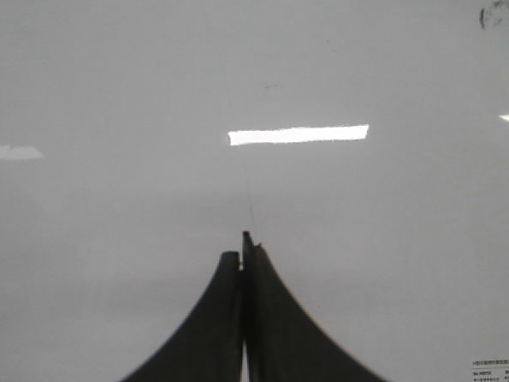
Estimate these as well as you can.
1. How far away from the viewer does the small printed label at pixel column 493, row 369 sit, in mm? Digits only.
282
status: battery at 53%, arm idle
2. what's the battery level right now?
it's at 53%
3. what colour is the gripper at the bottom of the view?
the gripper is black.
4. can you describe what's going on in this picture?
the camera is looking at a plain, pale grey surface that fills nearly the whole view. a dark pointed gripper reaches in from below, and there's a bright strip that looks like a reflected light. nothing seems to be held in the gripper.
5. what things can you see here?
i can see a pale smooth surface, a dark gripper, a bright white strip, a small label with printed text and a dark smudge near the top corner.
6. Relative to where the hand is now, is the small printed label at pixel column 493, row 369 left or right?
right
